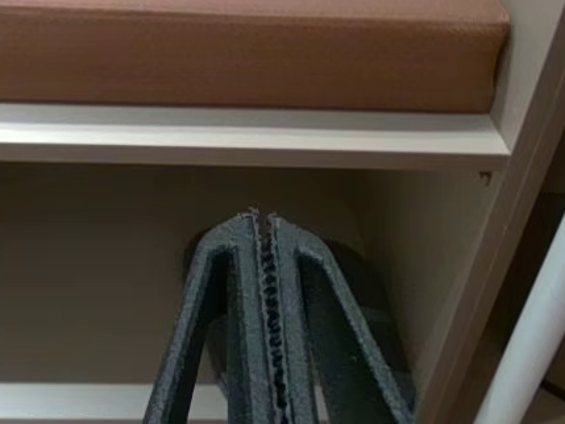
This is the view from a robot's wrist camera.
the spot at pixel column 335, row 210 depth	1.198 metres
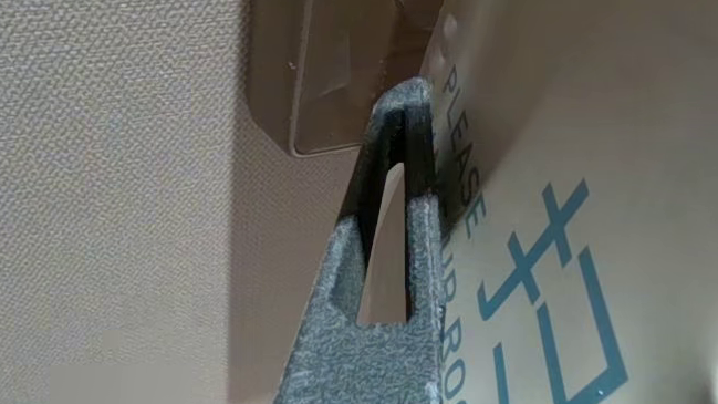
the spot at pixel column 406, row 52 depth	0.155 metres
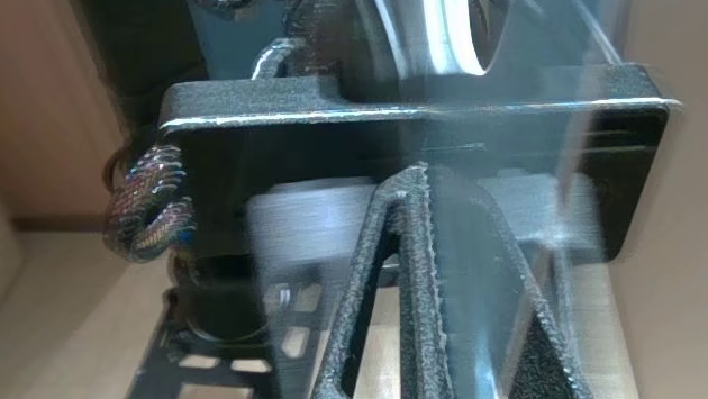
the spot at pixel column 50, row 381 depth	1.367 metres
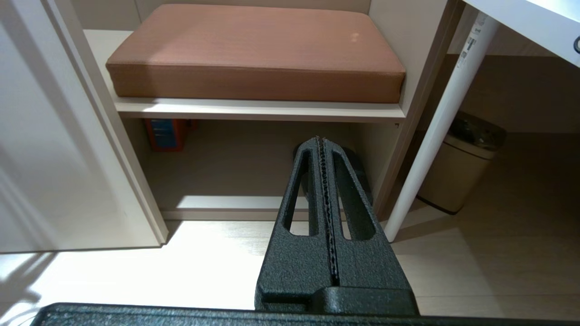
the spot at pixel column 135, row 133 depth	0.941 metres
